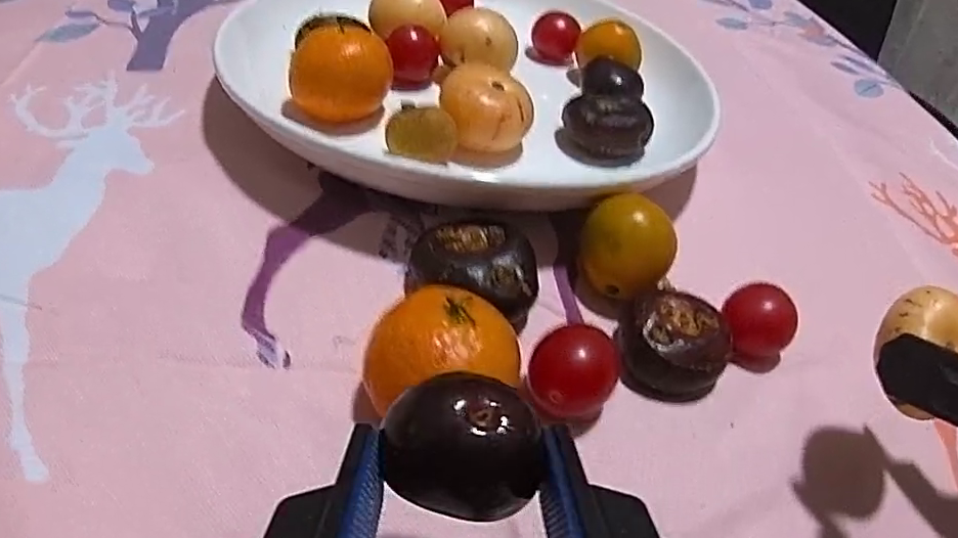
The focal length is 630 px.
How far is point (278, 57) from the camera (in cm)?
31.0
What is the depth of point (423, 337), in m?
0.17
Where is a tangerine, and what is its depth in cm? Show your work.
Pixel: (443, 348)
Edges: (363, 360), (512, 327)
Size in the image = √((512 - 363)² + (360 - 327)²) = 153 px
Actual size ≈ 4.2 cm
Distance = focal length · actual size / size in the image = 630 · 4.2 / 153 = 17.3 cm
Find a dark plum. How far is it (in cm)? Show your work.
Pixel: (466, 447)
Edges: (382, 446), (542, 446)
Size in the image = 542 - 382 = 160 px
Actual size ≈ 2.9 cm
Distance = focal length · actual size / size in the image = 630 · 2.9 / 160 = 11.4 cm
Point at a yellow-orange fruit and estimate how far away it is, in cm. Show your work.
Pixel: (627, 245)
Edges: (599, 298), (650, 199)
Size in the image = √((650 - 599)² + (298 - 199)²) = 111 px
Actual size ≈ 4.1 cm
Distance = focal length · actual size / size in the image = 630 · 4.1 / 111 = 23.3 cm
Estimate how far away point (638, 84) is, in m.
0.30
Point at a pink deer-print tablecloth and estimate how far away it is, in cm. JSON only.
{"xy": [59, 414], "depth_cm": 16.6}
